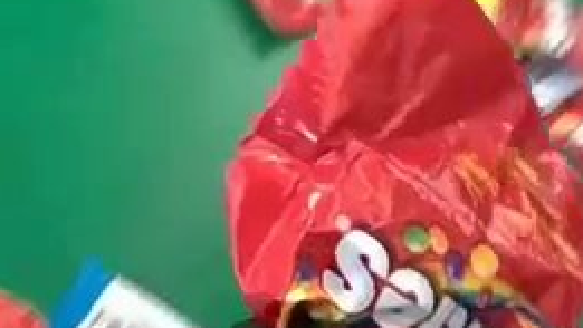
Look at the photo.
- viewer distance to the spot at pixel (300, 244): 107 mm
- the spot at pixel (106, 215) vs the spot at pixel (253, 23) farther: the spot at pixel (253, 23)
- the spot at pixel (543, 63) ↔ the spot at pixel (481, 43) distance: 308 mm
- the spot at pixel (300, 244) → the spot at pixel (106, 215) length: 181 mm
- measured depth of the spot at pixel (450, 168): 120 mm
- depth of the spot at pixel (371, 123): 117 mm
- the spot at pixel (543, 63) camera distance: 414 mm
